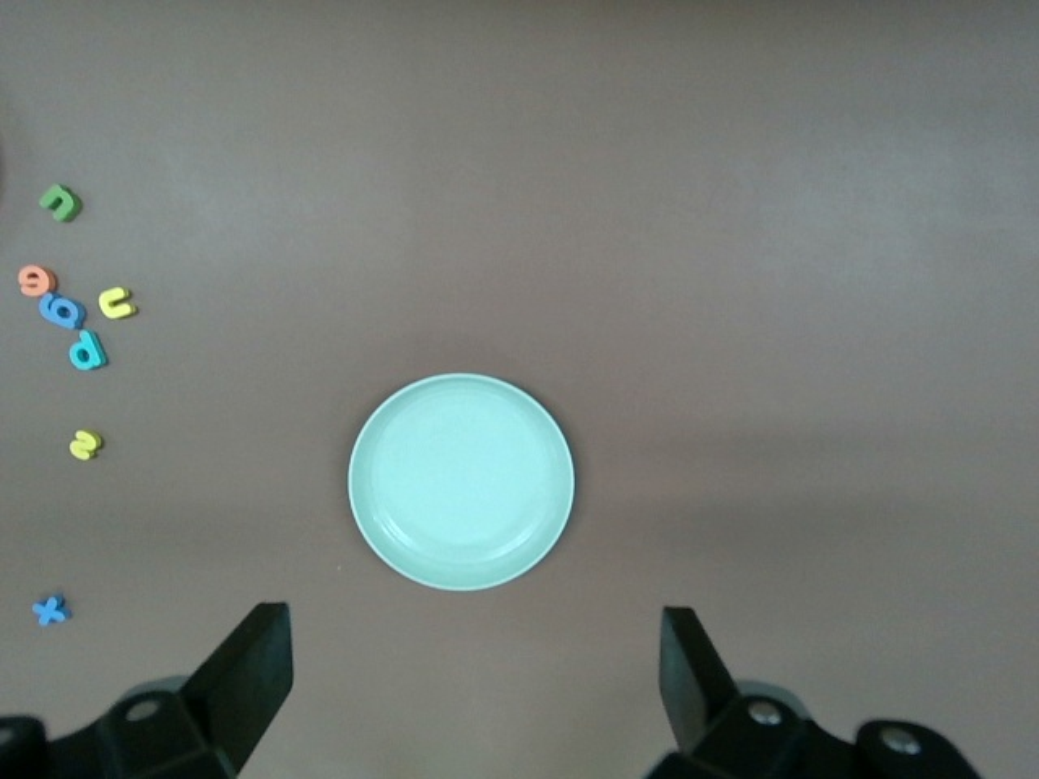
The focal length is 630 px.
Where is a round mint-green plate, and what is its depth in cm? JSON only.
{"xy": [460, 479], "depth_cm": 57.4}
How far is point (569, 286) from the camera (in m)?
0.554
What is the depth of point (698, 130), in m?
0.535
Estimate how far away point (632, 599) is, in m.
0.603
